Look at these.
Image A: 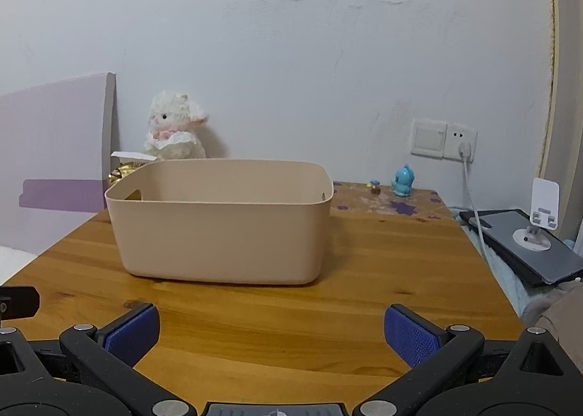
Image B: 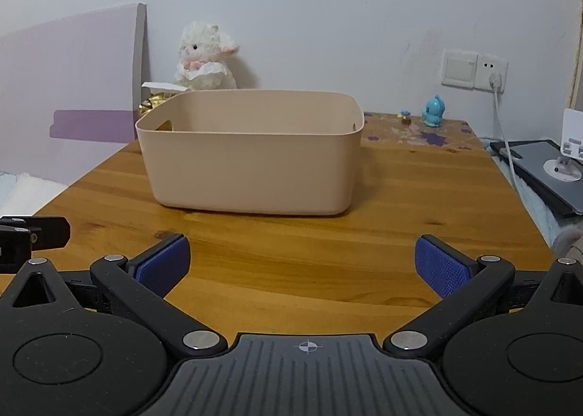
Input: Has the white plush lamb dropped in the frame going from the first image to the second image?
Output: no
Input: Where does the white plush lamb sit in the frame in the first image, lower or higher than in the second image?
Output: lower
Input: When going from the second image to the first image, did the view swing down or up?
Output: up
